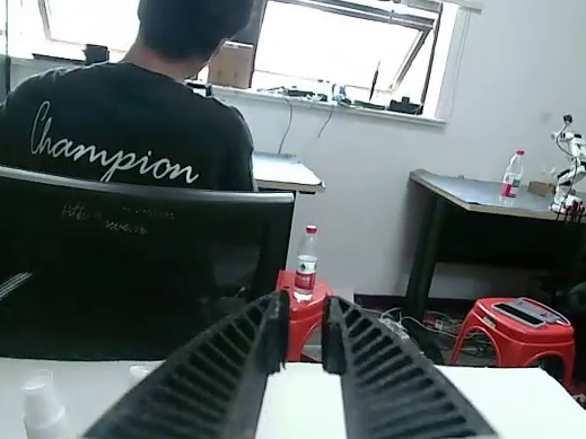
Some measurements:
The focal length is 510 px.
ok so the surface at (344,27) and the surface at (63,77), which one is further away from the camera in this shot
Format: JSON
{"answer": "surface at (344,27)"}
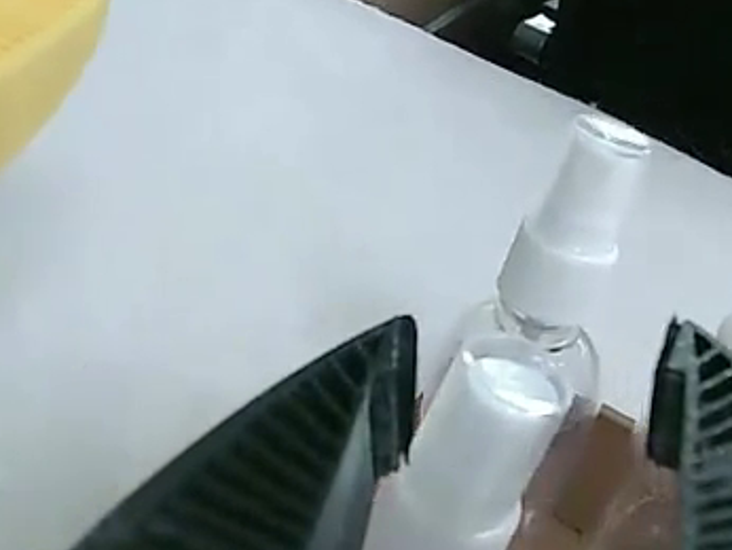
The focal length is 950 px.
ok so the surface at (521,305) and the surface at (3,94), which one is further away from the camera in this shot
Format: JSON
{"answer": "surface at (521,305)"}
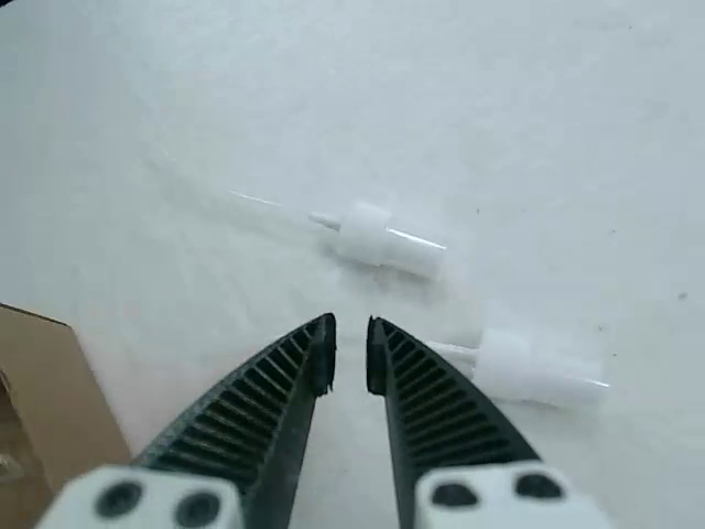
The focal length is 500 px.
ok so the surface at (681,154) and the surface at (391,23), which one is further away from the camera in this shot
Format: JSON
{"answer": "surface at (391,23)"}
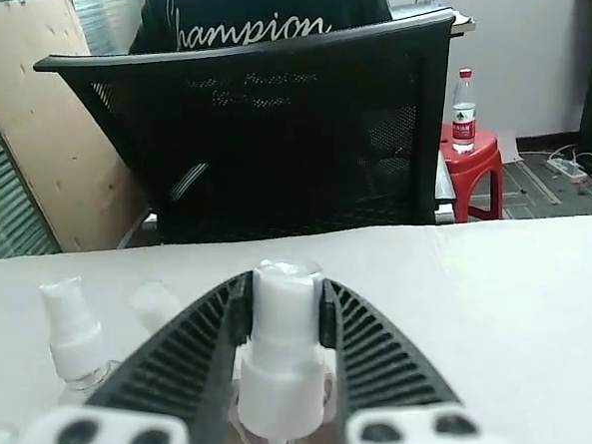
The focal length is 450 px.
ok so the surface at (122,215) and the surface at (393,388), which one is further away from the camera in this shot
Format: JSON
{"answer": "surface at (122,215)"}
